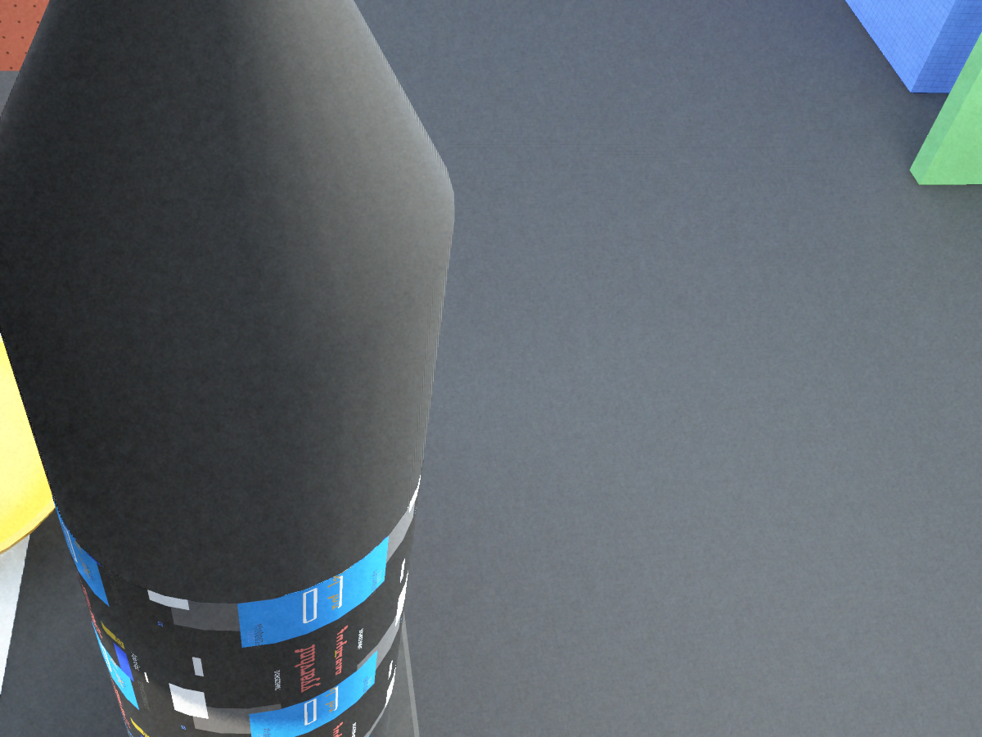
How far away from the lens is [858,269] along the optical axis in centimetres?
162.4

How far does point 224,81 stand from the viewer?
156mm

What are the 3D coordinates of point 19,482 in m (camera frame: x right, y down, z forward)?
(-0.184, 0.045, 0.414)

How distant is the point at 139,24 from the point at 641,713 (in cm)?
105.5

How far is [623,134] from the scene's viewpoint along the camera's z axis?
177.8 cm

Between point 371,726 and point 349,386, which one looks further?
point 371,726

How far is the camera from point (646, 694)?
111.9 centimetres

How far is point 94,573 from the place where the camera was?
0.24 metres

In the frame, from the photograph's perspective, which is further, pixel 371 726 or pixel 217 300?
pixel 371 726

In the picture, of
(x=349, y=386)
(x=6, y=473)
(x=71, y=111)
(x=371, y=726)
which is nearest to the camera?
(x=71, y=111)

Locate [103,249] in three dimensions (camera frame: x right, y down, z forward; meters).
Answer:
(-0.060, -0.018, 0.165)

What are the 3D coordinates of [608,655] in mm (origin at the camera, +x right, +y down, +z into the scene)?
(126, 308, 1143)

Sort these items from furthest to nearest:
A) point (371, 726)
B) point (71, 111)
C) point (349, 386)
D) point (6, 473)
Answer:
point (6, 473), point (371, 726), point (349, 386), point (71, 111)

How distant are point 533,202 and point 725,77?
1.796 ft

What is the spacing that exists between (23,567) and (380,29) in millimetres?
1648

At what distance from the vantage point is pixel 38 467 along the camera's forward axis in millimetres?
417

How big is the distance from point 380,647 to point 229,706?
43 millimetres

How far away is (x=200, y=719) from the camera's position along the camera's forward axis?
27.4 centimetres

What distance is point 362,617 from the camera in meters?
0.26

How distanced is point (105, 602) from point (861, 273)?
60.25 inches

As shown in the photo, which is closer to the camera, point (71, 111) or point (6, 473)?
point (71, 111)

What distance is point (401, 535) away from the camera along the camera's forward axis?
255mm

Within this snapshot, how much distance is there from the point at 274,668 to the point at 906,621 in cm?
111.9
